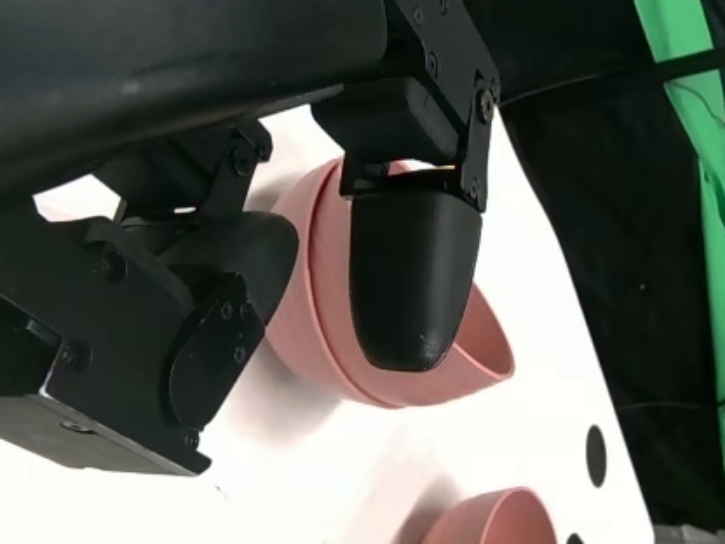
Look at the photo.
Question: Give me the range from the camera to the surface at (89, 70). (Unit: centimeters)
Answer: 6.2cm

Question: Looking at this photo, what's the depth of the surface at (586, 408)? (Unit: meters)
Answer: 0.660m

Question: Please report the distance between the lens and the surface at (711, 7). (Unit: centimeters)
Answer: 96.9cm

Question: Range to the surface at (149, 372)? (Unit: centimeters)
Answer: 9.7cm

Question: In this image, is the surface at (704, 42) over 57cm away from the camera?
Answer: Yes

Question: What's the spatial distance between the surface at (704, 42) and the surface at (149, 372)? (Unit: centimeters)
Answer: 94.3cm

